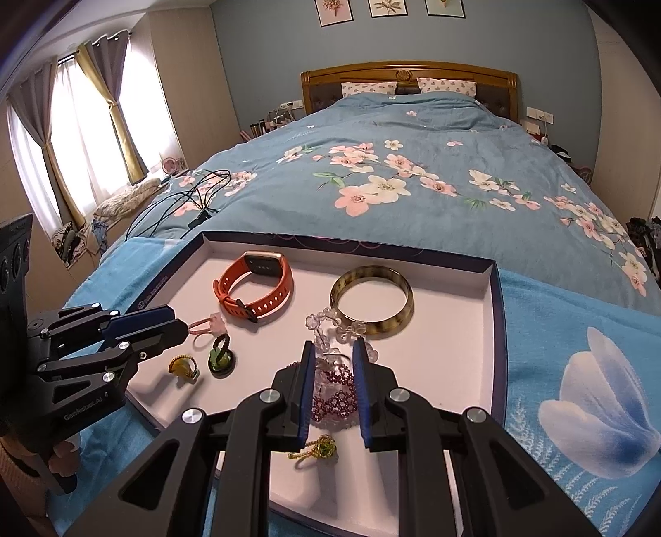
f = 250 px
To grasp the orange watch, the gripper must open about 6.5 cm.
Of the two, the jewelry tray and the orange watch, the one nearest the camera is the jewelry tray.
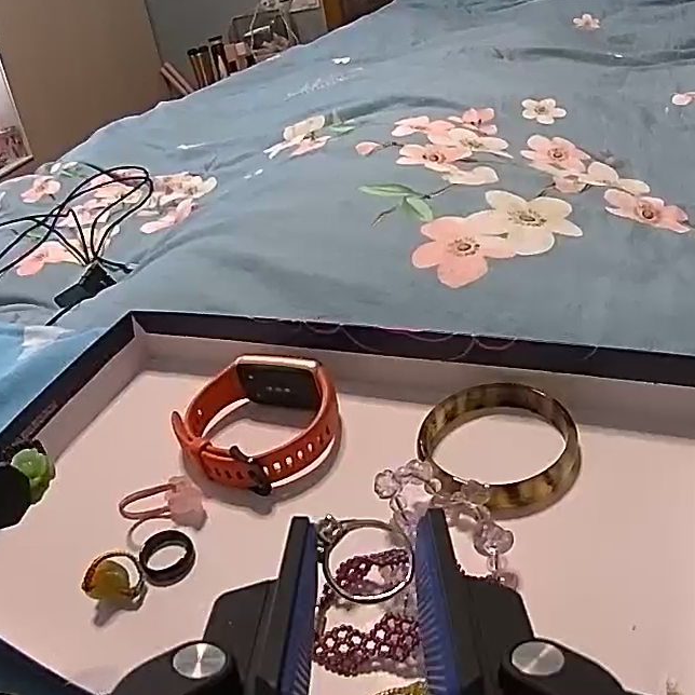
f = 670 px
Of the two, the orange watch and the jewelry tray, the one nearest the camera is the jewelry tray.
